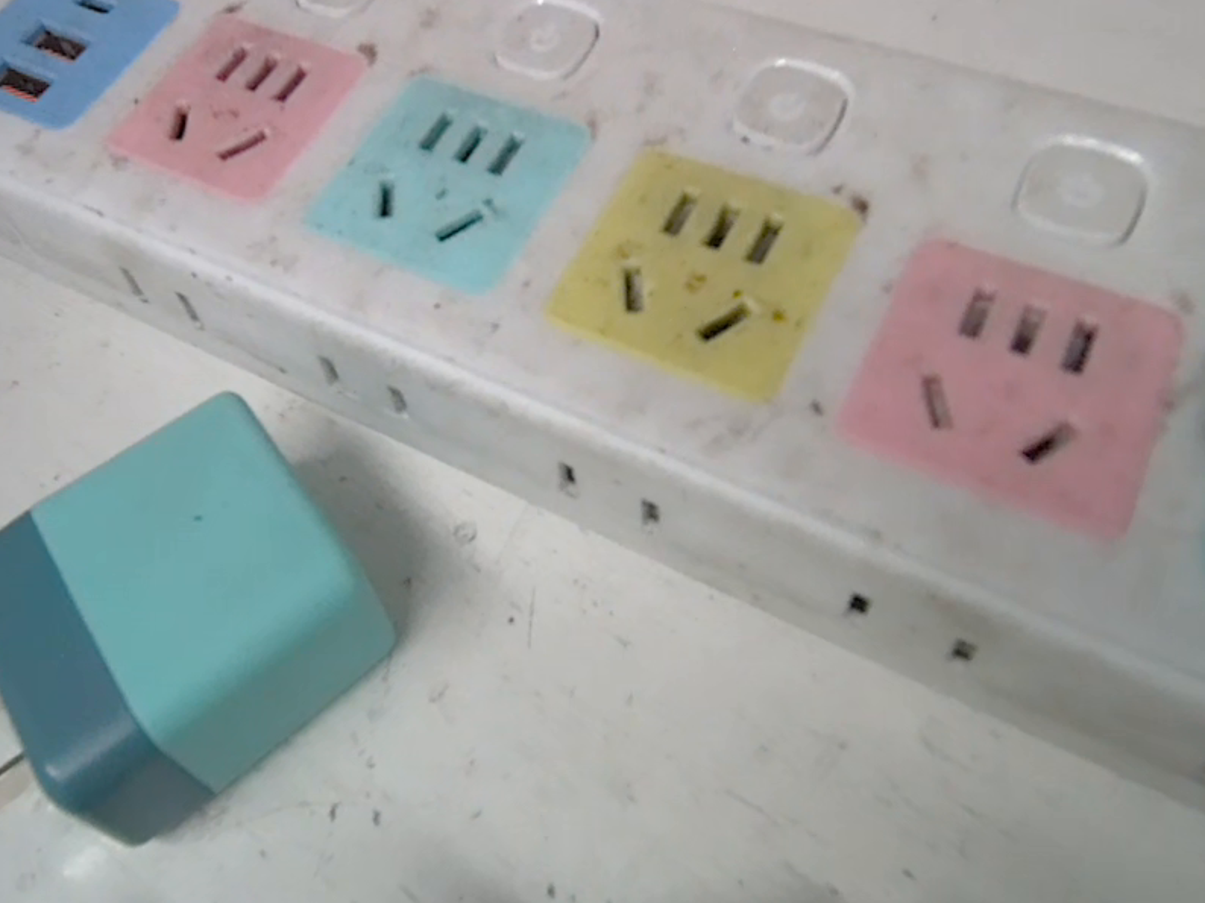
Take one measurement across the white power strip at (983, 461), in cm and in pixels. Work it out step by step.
Real size ≈ 8.0 cm
Endpoints: (897, 669), (1131, 112)
Size in the image = √((1131 - 897)² + (669 - 112)²) = 604 px
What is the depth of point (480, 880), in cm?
13.6
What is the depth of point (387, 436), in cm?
17.1
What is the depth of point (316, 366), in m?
0.160
